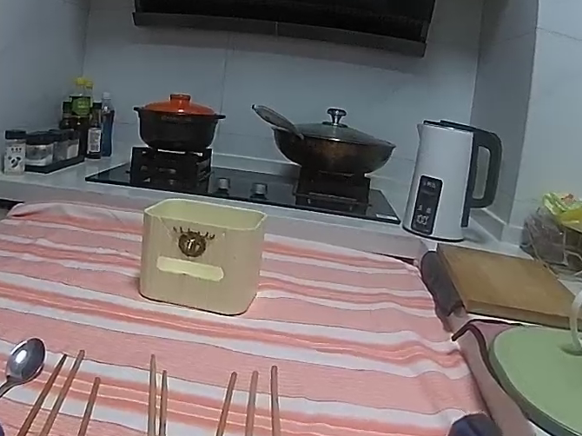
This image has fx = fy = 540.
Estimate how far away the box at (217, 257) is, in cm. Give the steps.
True size ≈ 16.7 cm
Opposite edges: (143, 249), (260, 263)
Size in pixels = √((260 − 143)² + (263 − 249)²) = 118 px
Distance = focal length × true size / size in pixels = 540 × 16.7 / 118 = 76.4 cm
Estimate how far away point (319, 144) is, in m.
1.23
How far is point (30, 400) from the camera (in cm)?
49.1
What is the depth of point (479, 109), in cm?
142.7
